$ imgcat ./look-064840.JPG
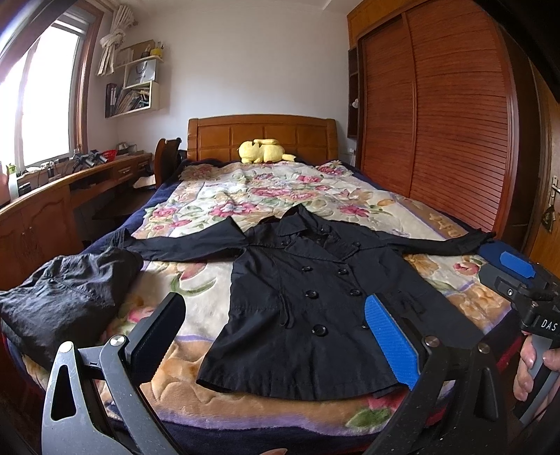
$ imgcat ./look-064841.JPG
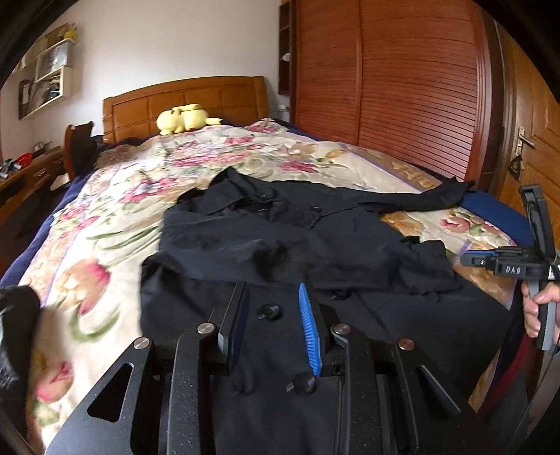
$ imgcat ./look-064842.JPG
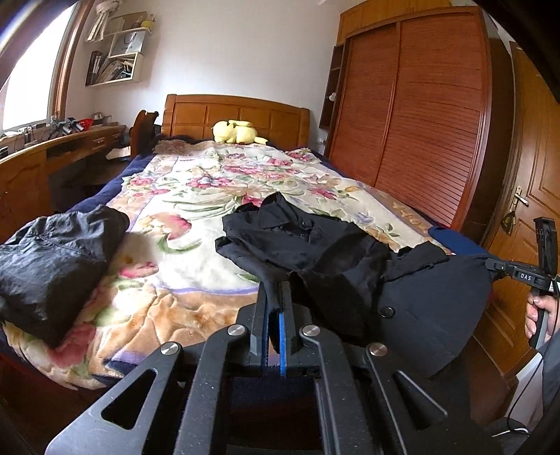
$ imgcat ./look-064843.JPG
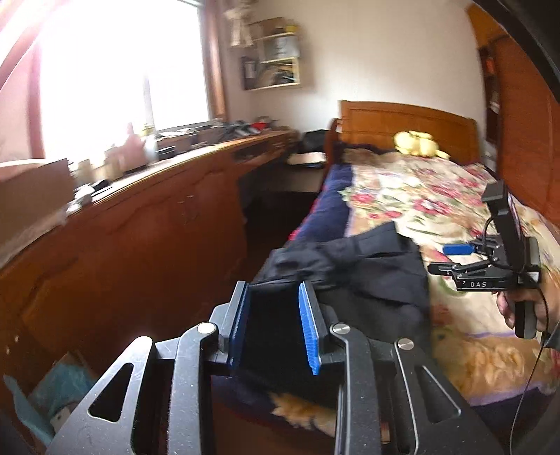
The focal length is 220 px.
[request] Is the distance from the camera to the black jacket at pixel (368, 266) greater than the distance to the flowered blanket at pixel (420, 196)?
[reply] No
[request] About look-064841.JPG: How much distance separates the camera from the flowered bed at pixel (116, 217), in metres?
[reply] 0.4
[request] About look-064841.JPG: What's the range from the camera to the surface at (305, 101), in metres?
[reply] 1.3
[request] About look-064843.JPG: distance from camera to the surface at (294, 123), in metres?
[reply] 1.9
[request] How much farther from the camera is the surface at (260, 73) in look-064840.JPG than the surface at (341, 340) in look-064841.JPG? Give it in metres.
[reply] 1.5
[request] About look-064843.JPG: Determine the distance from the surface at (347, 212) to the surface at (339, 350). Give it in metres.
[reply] 0.7
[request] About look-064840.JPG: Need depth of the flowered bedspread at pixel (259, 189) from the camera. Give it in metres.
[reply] 1.2
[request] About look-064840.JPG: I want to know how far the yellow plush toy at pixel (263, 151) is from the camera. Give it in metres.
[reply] 1.6
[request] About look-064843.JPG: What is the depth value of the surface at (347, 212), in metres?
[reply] 0.7
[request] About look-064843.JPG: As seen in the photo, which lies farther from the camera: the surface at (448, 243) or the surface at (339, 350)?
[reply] surface at (448, 243)
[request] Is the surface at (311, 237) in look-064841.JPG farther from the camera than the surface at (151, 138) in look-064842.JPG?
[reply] No
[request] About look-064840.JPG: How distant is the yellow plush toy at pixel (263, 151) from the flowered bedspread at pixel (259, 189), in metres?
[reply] 0.6
